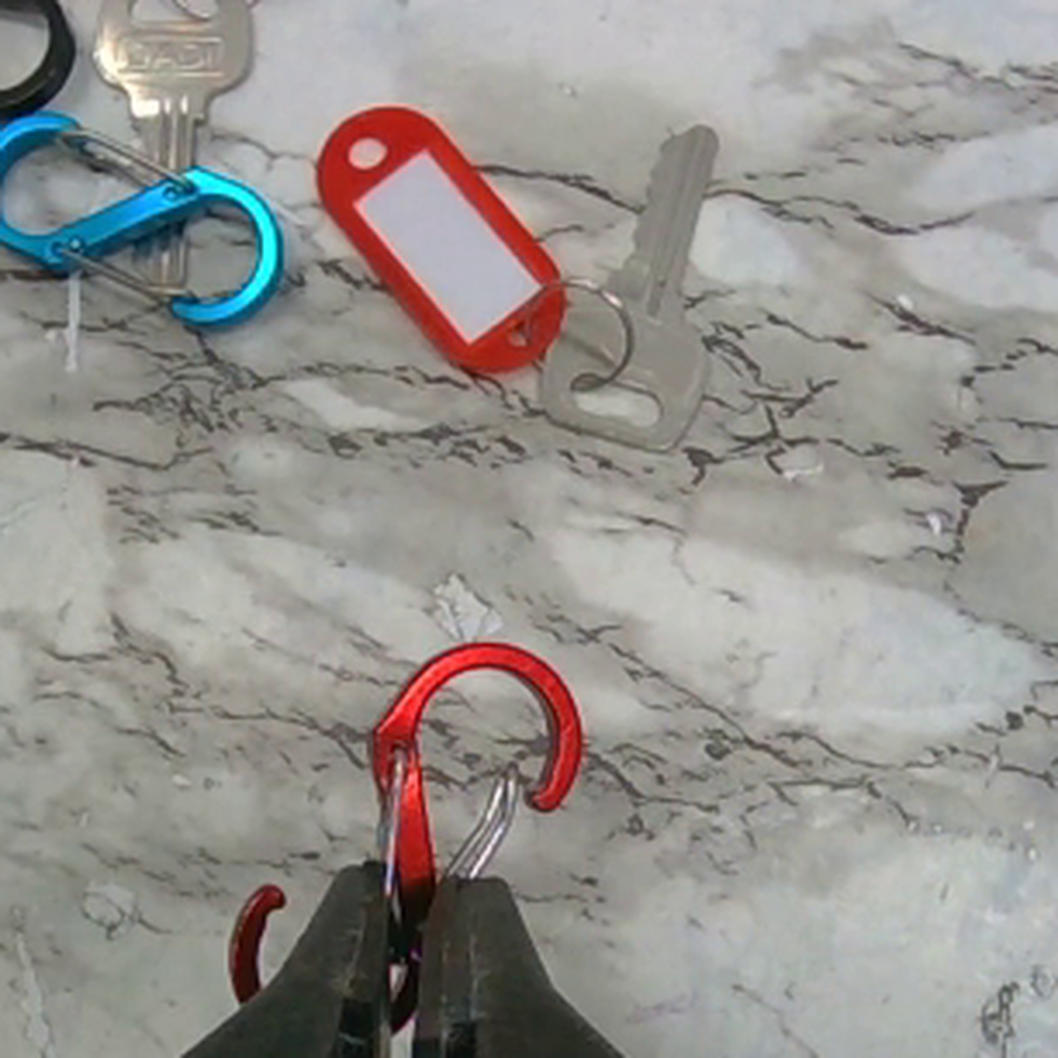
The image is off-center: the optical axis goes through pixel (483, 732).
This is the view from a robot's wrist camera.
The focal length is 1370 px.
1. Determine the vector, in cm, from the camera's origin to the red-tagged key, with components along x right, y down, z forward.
(-1.0, -8.1, 21.0)
